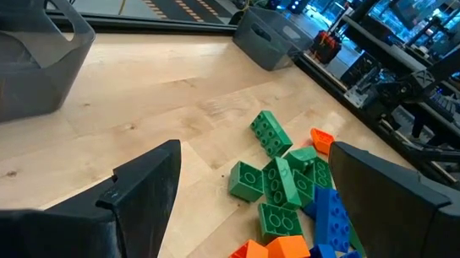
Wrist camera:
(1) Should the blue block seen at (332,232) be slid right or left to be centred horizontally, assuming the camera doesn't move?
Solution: Left
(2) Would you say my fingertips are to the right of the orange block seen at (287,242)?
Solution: No
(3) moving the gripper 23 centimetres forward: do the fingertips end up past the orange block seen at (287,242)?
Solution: Yes
